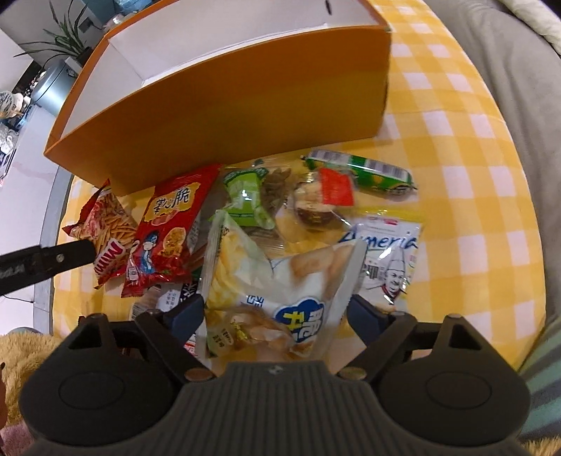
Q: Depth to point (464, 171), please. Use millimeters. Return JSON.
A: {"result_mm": 188}
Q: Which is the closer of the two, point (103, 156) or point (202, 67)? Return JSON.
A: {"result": "point (202, 67)"}
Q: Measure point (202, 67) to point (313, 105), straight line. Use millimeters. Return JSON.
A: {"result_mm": 85}
